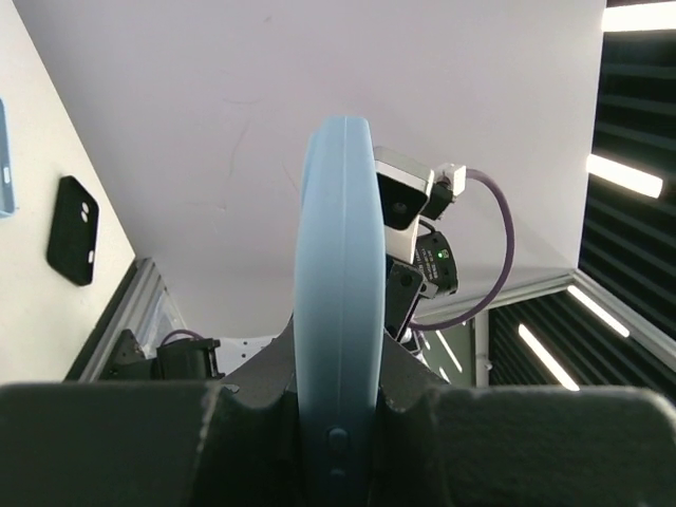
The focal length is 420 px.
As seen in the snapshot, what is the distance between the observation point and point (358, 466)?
76 mm

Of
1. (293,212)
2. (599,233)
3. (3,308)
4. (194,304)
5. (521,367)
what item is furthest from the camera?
(521,367)

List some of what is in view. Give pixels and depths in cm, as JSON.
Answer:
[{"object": "case", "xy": [338, 265], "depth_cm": 6.6}]

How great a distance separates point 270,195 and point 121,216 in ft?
0.909

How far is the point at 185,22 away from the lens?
638mm

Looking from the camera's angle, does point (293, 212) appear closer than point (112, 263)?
No

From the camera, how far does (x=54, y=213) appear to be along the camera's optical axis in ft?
1.737

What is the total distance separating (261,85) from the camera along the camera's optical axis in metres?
0.692

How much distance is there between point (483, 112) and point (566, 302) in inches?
96.19

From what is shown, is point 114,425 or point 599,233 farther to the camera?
point 599,233

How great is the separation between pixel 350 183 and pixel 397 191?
174mm

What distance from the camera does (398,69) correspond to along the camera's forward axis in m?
0.702

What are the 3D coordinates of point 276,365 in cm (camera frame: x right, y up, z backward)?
(-1.5, -2.4, -9.4)

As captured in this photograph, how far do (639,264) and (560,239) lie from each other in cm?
150.1

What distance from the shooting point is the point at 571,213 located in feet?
2.891

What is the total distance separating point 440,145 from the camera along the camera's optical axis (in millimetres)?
773

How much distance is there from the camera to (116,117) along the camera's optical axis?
684mm

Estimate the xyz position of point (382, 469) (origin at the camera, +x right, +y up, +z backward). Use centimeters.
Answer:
(0.8, -4.1, -8.0)
